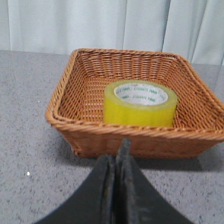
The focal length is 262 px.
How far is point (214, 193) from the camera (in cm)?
31.0
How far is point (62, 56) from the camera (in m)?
0.741
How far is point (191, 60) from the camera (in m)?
0.793
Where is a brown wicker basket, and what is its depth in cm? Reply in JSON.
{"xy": [80, 123], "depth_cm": 29.6}
